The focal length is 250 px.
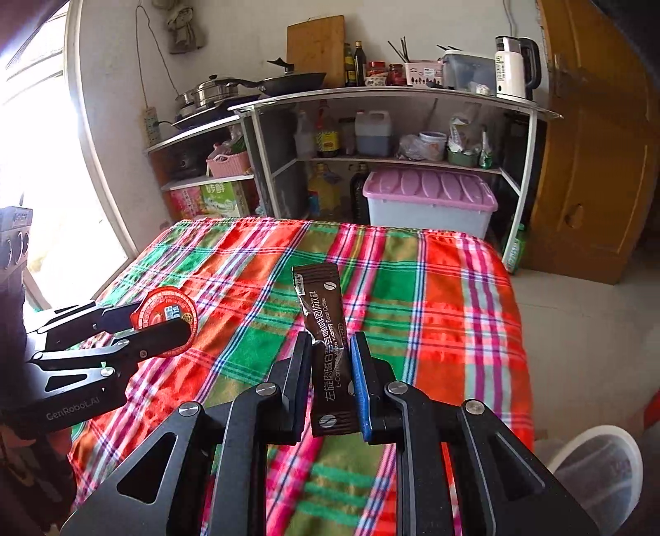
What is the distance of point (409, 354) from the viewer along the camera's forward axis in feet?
0.636

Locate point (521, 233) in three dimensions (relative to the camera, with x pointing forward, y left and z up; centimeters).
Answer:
(80.1, -78.4, 18.0)

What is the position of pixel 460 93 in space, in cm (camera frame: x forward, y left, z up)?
(53.1, -39.6, 54.8)

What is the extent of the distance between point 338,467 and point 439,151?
113.7 cm

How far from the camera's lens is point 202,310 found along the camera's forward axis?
26.1 centimetres

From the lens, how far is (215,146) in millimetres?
977

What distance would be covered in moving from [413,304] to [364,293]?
5.1 centimetres

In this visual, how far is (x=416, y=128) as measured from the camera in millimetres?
1005

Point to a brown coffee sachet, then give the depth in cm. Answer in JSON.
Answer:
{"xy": [326, 325], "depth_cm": 12.2}

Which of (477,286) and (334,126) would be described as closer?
(477,286)

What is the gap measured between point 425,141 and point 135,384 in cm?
116.6

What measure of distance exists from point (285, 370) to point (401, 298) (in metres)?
0.178

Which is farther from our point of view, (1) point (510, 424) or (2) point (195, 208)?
(2) point (195, 208)

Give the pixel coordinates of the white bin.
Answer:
[598,466]

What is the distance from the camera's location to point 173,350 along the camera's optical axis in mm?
135

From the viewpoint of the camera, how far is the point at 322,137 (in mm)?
1036

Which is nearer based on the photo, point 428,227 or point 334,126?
point 428,227

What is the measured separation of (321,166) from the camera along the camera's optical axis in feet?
3.901

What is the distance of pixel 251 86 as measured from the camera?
2.392 feet
